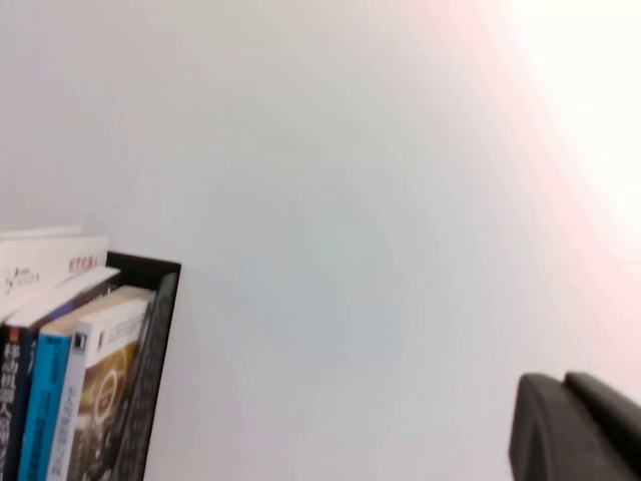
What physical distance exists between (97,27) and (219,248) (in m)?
0.223

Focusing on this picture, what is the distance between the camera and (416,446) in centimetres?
58.6

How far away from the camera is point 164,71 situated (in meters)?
0.543

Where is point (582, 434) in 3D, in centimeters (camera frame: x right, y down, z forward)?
(3.9, 2.7, 8.8)

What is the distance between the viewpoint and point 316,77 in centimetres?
54.5

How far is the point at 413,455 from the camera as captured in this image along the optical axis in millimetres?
588

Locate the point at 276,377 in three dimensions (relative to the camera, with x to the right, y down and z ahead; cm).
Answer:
(-3.4, 12.3, 57.3)

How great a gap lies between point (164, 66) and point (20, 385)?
0.303 meters

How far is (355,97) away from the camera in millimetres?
547

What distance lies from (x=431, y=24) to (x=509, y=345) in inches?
11.97

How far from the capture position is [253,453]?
0.584 m

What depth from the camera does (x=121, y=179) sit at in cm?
55.0

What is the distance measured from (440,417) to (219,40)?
405mm

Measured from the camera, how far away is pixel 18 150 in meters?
0.546

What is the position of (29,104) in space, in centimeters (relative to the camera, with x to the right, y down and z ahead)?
(-25.2, -12.8, 54.4)

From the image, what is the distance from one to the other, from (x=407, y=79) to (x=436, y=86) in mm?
27

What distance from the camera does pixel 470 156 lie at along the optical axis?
0.554 m

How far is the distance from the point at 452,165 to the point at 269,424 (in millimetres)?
298
